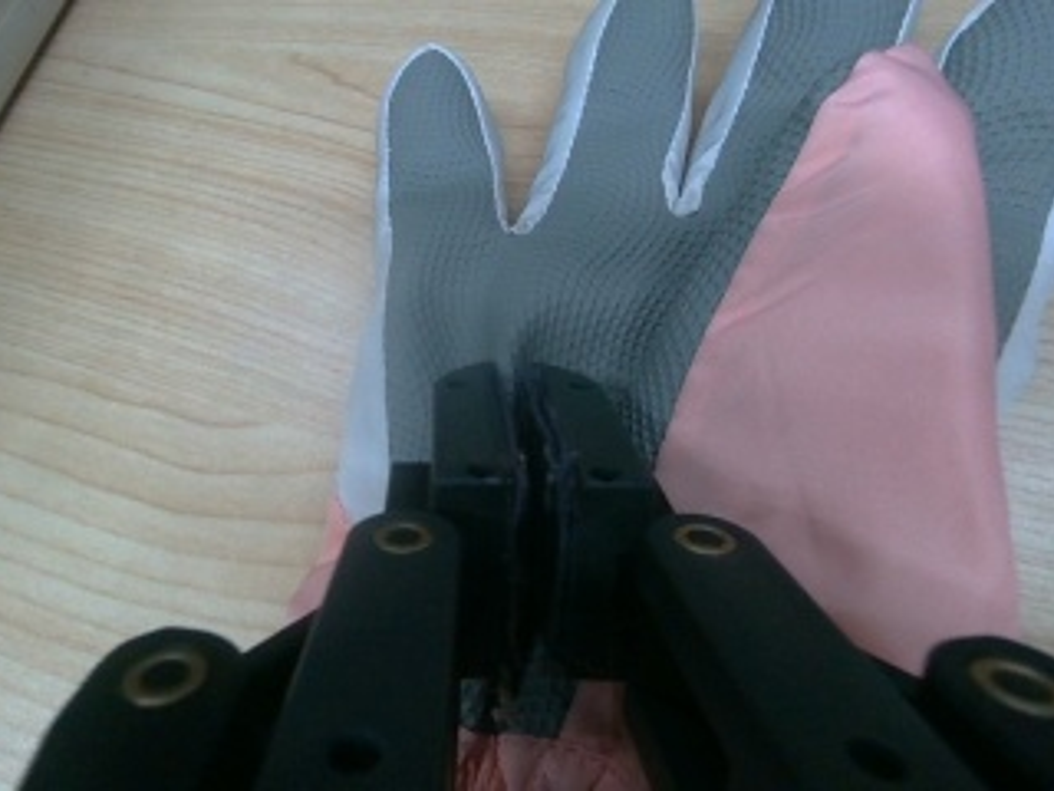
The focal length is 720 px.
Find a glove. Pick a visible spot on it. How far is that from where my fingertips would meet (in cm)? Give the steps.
Where the fingertips would meet: at (496, 436), depth ≈ 11.2 cm
Glove: at (788, 278), depth ≈ 11.5 cm
Ahead = object depth - fingertip depth = 11.5 - 11.2 = 0.3 cm
Right of the fingertips ≈ 4.7 cm
Down from the fingertips ≈ -2.5 cm
Total distance = sqrt(ahead^2 + right^2 + down^2) = sqrt(0.3^2 + 4.7^2 + (-2.5)^2) = 5.3 cm
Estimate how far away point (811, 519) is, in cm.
9.8
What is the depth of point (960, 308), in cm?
9.7
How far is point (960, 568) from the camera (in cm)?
9.0
